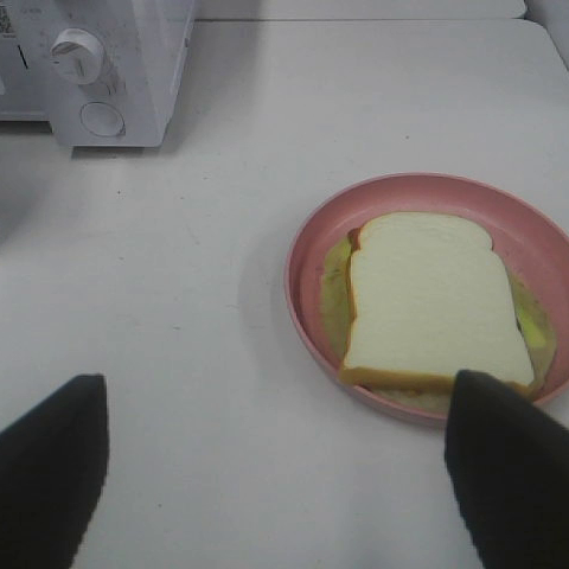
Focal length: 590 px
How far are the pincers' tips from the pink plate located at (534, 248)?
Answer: approximately 14.5 inches
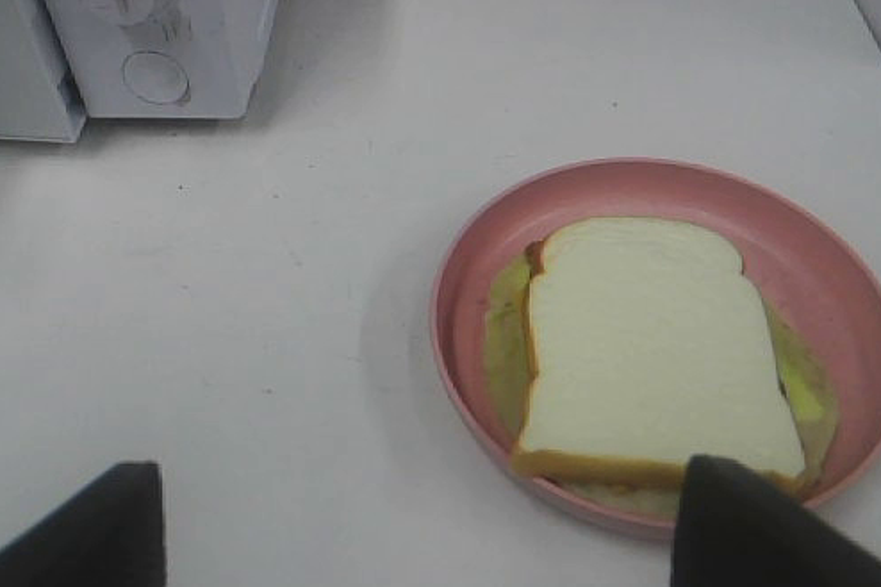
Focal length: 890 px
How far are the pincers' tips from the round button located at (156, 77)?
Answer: approximately 17.1 inches
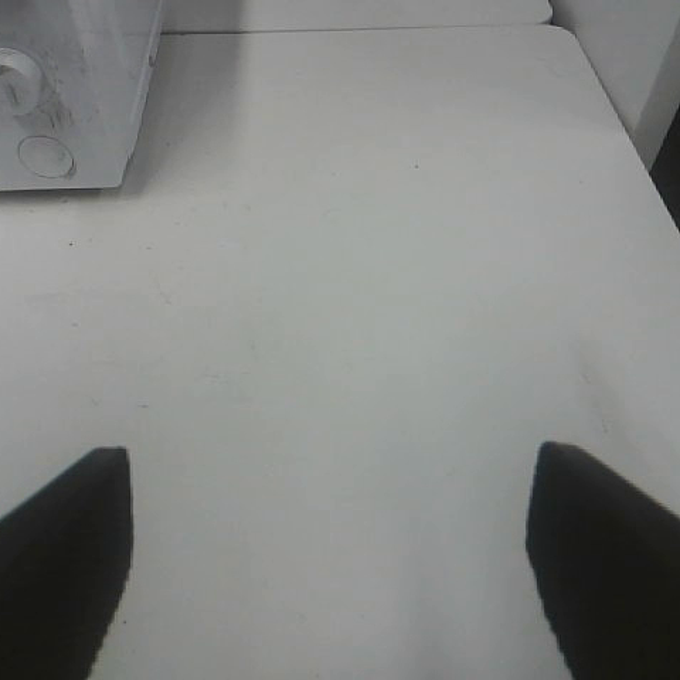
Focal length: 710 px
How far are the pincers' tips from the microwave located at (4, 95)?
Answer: approximately 16.0 inches
